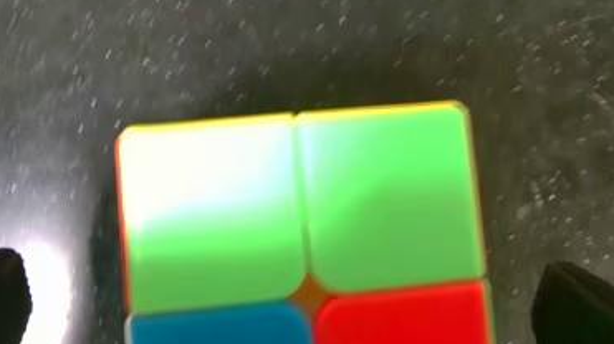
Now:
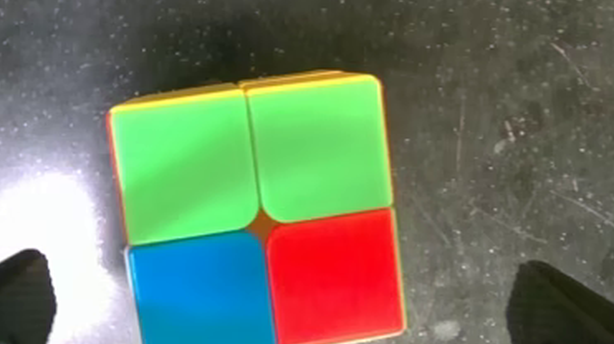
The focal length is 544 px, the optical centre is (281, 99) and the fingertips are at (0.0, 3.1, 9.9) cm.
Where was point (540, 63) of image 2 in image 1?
[576, 115]
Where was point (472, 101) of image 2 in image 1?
[491, 153]
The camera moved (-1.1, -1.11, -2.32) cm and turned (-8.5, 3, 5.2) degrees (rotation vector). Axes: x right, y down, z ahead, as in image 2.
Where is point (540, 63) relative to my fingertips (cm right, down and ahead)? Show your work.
Same point in image 1: (576, 115)
Lens distortion: small
Without the rotation = (576, 115) rotated by (8.5, -3, -5.2) degrees = (539, 10)
Parallax in y = 10 - 63 = -53 px
Pixels from centre = 10 - 99 = -89 px
Depth = (focal length × move down - pixels from centre × move ahead) / parallax = (544 × (-1.11) - (-89) × (-2.32)) / (-53) = (-603.84 - 206.48) / (-53) = -810.32 / (-53) = 15.3 cm
Right of the camera = (x - centre x) × depth / focal length = (540 - 281) × 15.3 / 544 = 7.3 cm
Down from the camera = (y - centre y) × depth / focal length = (63 - 99) × 15.3 / 544 = -1.0 cm
Offset = (right, down, depth) - fingertips = (7.3, -1.0, 15.3) - (0.0, 3.1, 9.9) = (7.3, -4.1, 5.4) cm
Between the fingers? no
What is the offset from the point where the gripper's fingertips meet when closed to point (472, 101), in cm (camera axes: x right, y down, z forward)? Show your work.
Same point in image 1: (491, 153)
Lens distortion: small
Without the rotation = (491, 153) rotated by (8.5, -3, -5.2) degrees = (459, 54)
Parallax in y = 54 - 101 = -47 px
Pixels from centre = 54 - 99 = -45 px
Depth = (focal length × move down - pixels from centre × move ahead) / parallax = (544 × (-1.11) - (-45) × (-2.32)) / (-47) = (-603.84 - 104.4) / (-47) = -708.24 / (-47) = 15.1 cm
Right of the camera = (x - centre x) × depth / focal length = (472 - 281) × 15.1 / 544 = 5.3 cm
Down from the camera = (y - centre y) × depth / focal length = (101 - 99) × 15.1 / 544 = 0.1 cm
Offset = (right, down, depth) - fingertips = (5.3, 0.1, 15.1) - (0.0, 3.1, 9.9) = (5.3, -3.0, 5.2) cm
Between the fingers? no
